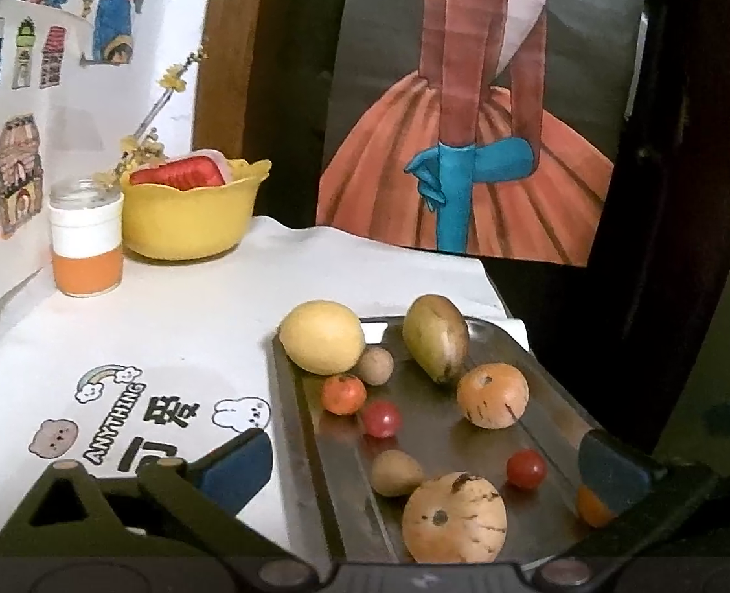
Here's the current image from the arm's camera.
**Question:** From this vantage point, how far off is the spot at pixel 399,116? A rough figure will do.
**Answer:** Around 33 inches

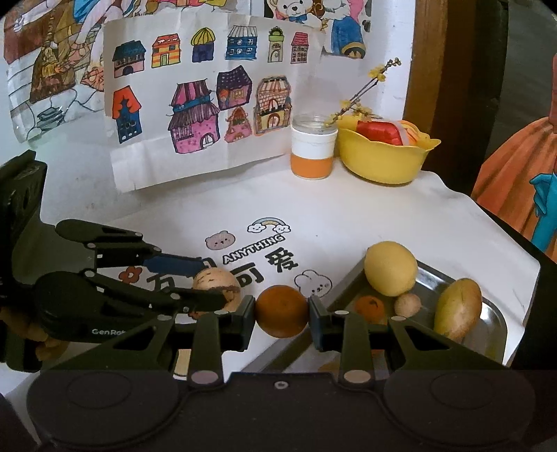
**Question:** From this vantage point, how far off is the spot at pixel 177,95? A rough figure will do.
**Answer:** Around 12 inches

